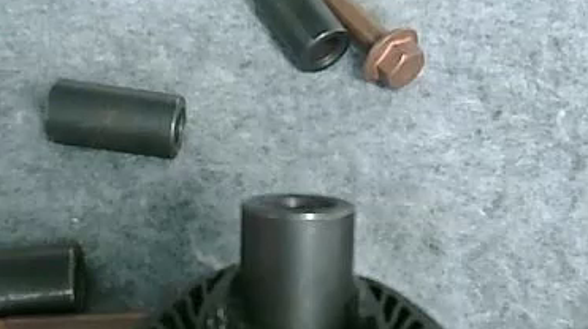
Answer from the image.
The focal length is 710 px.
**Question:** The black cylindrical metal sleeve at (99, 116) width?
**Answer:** About 16 millimetres.

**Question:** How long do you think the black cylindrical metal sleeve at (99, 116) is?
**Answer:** About 34 millimetres.

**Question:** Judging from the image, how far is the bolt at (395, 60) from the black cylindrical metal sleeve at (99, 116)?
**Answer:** About 84 millimetres.

